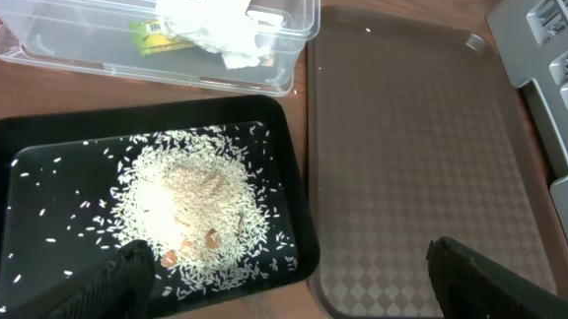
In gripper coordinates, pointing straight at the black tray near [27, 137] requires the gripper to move down.
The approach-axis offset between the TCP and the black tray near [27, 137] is 195 mm.
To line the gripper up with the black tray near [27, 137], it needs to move 244 mm to the left.
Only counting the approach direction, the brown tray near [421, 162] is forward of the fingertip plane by 265 mm.
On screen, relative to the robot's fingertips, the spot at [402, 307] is lower.
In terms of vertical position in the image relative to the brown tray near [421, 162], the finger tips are further down.
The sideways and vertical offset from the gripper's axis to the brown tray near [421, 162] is 159 mm to the right and 119 mm down.
